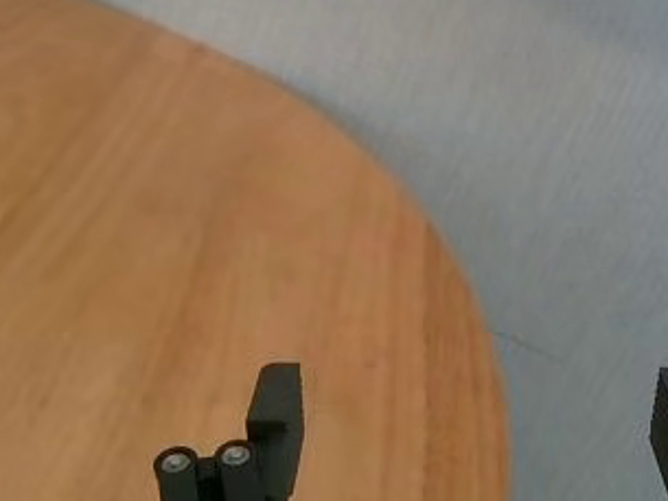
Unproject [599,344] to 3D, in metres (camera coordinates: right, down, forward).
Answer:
(0.187, 0.066, 0.602)

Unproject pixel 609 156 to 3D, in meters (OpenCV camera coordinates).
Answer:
(0.175, -0.060, 0.532)

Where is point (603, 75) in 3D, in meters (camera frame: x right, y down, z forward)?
(0.165, -0.107, 0.509)

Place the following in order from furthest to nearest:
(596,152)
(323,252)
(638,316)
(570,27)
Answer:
(638,316)
(596,152)
(570,27)
(323,252)

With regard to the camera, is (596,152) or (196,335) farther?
(596,152)

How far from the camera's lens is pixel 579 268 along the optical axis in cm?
57.9

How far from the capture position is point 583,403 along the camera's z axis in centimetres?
63.0

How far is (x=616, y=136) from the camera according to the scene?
0.53 meters

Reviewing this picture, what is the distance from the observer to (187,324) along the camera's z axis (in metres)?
0.38

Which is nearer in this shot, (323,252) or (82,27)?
(323,252)

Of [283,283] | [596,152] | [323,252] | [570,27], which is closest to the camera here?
[283,283]

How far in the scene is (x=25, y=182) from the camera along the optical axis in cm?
42.1

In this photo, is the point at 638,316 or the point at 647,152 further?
the point at 638,316

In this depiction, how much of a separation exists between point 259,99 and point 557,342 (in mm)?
269

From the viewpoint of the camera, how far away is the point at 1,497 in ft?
0.95

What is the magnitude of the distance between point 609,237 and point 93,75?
1.119 ft

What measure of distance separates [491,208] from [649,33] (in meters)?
0.16

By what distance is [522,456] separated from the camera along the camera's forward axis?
0.67 meters

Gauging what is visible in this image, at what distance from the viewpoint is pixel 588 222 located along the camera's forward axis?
0.56m

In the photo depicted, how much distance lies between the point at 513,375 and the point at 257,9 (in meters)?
0.32

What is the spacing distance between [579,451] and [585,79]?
0.957 ft

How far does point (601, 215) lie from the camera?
554mm

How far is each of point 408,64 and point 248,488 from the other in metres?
0.44
